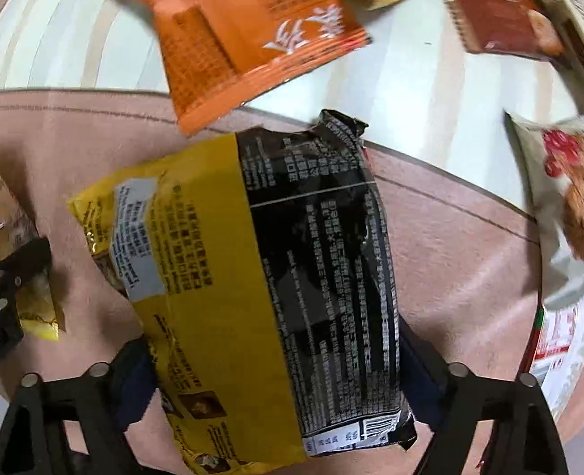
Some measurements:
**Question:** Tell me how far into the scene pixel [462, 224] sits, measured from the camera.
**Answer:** Looks like 106 mm.

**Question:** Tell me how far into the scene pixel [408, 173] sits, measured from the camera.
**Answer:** Looks like 102 mm.

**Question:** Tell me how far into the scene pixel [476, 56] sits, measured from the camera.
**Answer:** Looks like 88 mm.

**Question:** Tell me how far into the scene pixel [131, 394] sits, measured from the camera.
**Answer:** Looks like 63 mm.

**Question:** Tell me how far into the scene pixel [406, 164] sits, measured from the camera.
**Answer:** Looks like 101 mm.

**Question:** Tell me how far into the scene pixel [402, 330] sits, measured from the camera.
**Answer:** Looks like 90 mm.

